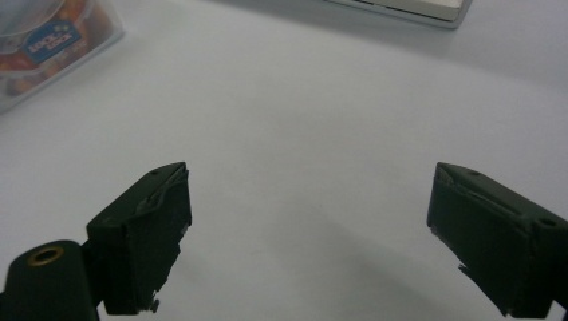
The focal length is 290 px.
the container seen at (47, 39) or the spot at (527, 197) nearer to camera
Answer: The spot at (527, 197).
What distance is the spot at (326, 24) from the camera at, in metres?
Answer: 0.22 m.
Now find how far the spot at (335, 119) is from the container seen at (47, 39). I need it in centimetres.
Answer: 19 cm.
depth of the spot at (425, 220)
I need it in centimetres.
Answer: 14 cm.
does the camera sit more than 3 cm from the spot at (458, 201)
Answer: Yes.
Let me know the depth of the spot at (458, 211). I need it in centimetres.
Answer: 8 cm.
